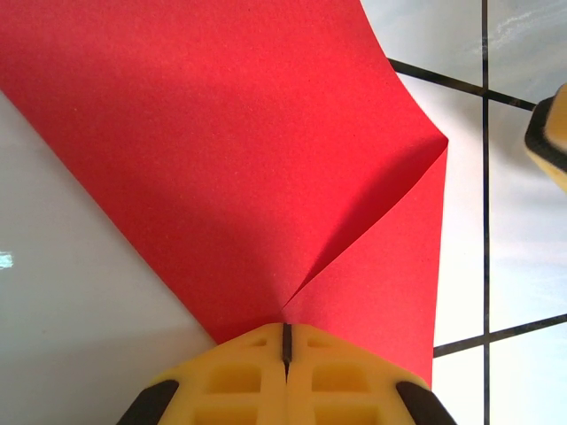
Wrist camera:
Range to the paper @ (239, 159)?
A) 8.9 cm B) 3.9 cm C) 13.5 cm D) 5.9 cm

A) 8.9 cm

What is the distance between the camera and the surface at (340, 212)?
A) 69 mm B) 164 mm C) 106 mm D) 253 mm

C) 106 mm

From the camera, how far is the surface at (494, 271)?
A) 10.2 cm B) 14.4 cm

B) 14.4 cm

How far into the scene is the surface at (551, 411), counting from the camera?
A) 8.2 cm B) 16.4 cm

B) 16.4 cm

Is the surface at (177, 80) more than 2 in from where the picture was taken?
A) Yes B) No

A) Yes

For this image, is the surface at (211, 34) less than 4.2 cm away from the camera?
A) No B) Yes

A) No

